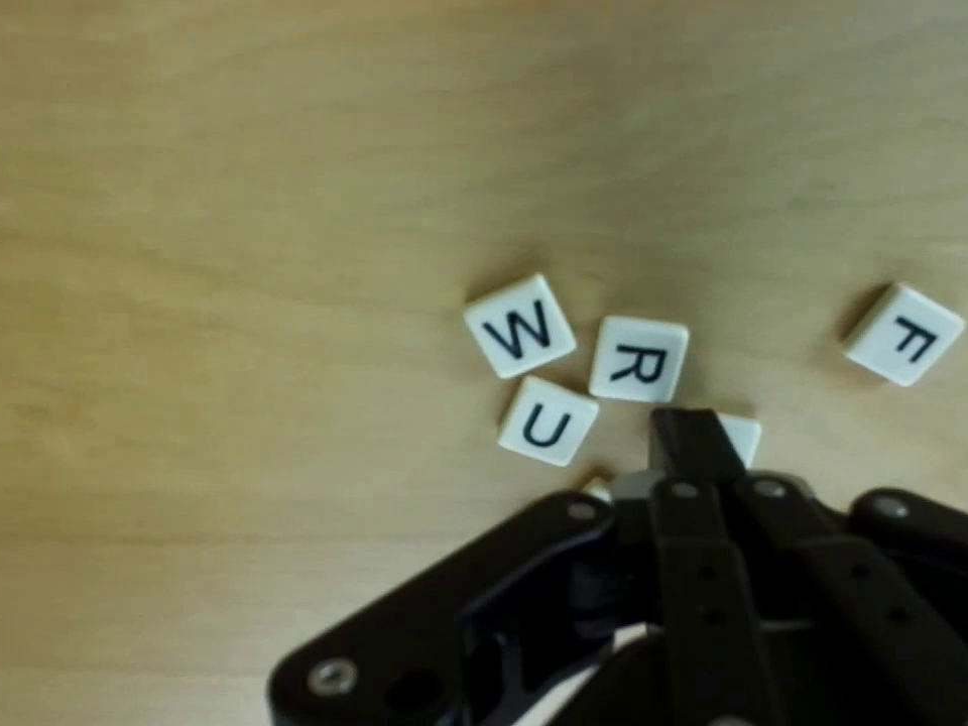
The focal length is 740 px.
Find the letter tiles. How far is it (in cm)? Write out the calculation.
Pixel: (639, 358)
Opposite edges: (595, 354), (680, 367)
Apparent span = sqrt((680 - 595)^2 + (367 - 354)^2) = 86 px
Real span ≈ 1.9 cm
Distance = focal length * real span / apparent span = 740 * 1.9 / 86 = 16.3 cm
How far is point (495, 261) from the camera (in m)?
0.151
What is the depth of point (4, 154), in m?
0.138
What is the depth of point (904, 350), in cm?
15.9
